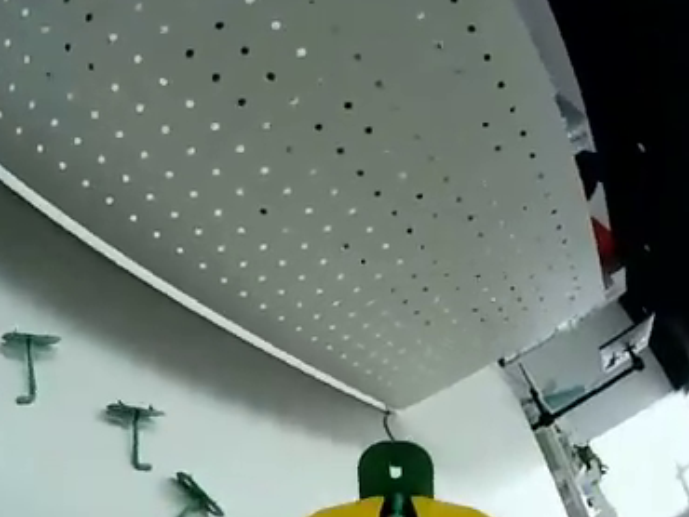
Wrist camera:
Query: Estimate how far from the lens the spot at (540, 402) is. In cm, please. Round it. Use a full sentence.
Result: Measured from the camera, the spot at (540, 402) is 182 cm away.
Query: Between the spot at (250, 346) and the spot at (108, 298), which is nearer the lens? Use a full sentence.
Result: Of the spot at (108, 298) and the spot at (250, 346), nearest the camera position is the spot at (108, 298).
Query: What is the depth value of the spot at (570, 374)? In cm, please. Round it. Use a full sentence.
Result: The distance from the camera to the spot at (570, 374) is 413 cm.
Query: the spot at (364, 311) further than 30 cm from cam
Answer yes or no.
Result: Yes.
Query: which one is more distant the spot at (464, 302) or the spot at (576, 131)
Use a full sentence.
Result: Of the spot at (464, 302) and the spot at (576, 131), the one farther from the camera is the spot at (576, 131).
